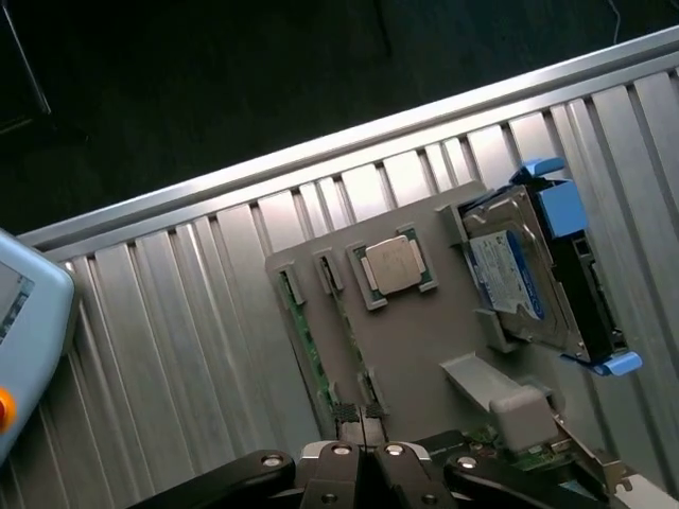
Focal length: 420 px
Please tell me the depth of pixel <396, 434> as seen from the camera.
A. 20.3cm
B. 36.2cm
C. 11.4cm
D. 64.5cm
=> B
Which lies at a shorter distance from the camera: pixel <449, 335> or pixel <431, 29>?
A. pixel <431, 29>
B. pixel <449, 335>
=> B
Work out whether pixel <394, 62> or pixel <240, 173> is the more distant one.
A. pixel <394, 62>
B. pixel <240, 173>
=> A
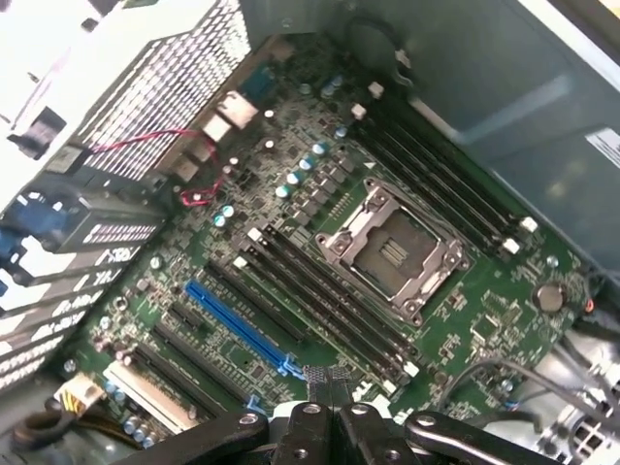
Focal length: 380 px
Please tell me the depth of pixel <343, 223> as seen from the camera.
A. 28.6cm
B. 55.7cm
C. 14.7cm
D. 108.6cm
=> A
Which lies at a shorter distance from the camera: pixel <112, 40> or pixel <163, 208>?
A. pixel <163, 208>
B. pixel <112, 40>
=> B
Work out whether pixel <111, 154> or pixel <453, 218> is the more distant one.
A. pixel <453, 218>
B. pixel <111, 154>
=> A
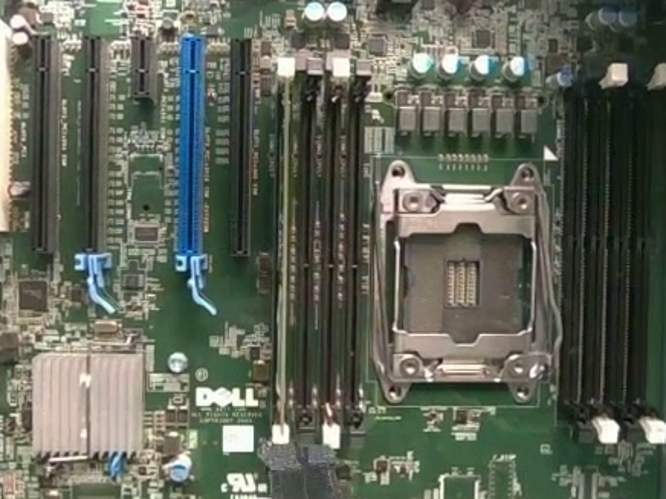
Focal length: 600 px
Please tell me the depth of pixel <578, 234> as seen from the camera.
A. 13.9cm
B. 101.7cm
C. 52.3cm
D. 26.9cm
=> D
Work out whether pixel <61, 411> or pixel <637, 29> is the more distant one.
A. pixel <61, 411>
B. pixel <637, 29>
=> B
